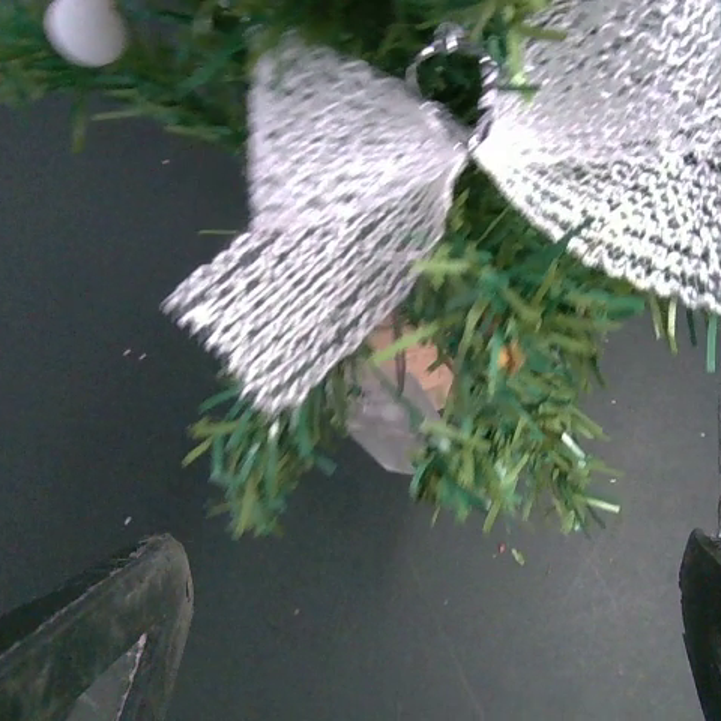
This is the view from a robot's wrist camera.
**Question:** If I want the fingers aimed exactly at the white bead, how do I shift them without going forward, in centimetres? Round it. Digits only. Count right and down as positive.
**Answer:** [-8, -8]

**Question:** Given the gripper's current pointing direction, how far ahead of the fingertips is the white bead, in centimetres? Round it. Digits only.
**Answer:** 9

